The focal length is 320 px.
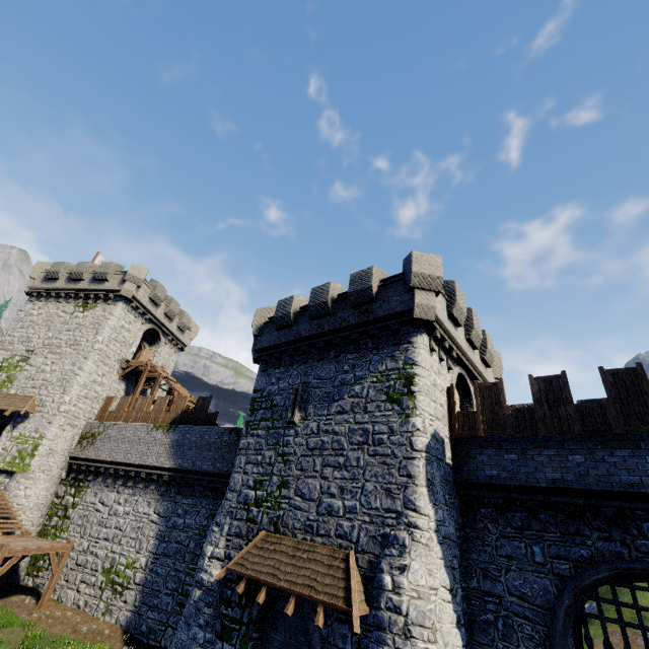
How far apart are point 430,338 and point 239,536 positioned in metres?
11.6

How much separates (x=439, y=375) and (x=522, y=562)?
21.4 ft

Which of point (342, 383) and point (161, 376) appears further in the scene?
point (161, 376)

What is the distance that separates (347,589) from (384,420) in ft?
17.1

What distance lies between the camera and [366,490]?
11297 millimetres

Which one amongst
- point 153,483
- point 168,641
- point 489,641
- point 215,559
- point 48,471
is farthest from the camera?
point 48,471

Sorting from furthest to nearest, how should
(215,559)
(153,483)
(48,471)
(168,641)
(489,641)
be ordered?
(48,471) > (153,483) > (168,641) > (215,559) > (489,641)

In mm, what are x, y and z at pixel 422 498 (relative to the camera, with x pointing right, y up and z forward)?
(3075, -5464, 10195)

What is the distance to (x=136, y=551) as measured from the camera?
18219mm

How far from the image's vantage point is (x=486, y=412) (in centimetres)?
1253

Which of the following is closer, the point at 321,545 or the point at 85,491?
the point at 321,545

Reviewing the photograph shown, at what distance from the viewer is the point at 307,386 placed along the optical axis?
1547 centimetres

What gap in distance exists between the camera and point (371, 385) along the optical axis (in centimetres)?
1326

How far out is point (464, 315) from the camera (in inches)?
611

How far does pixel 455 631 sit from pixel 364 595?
2.51 metres

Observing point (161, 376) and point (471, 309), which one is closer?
point (471, 309)

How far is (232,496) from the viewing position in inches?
592

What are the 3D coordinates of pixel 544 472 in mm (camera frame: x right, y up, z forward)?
(7305, -4909, 10797)

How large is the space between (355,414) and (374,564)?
16.0 ft

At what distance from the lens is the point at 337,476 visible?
40.2ft

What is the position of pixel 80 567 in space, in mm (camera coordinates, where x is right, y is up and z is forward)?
(-14315, -14255, 19047)

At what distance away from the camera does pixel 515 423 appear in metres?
11.8

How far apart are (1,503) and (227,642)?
1796 cm
